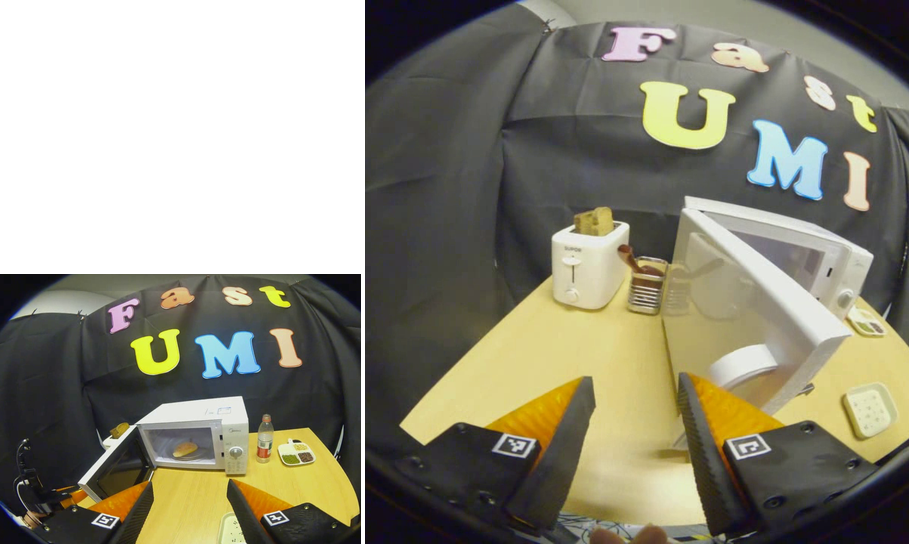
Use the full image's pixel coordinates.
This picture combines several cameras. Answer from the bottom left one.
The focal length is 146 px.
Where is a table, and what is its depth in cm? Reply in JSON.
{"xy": [187, 501], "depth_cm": 41.2}
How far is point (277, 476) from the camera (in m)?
0.42
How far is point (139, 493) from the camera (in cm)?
11.5
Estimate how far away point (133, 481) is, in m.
0.45
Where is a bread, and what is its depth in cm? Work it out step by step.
Pixel: (185, 448)
Edge pixels: (172, 454), (196, 444)
Span in pixels = sqrt((196 - 172)**2 + (454 - 444)**2) = 26 px
True span ~ 11.7 cm
Distance = focal length * true span / span in pixels = 146 * 11.7 / 26 = 65.7 cm
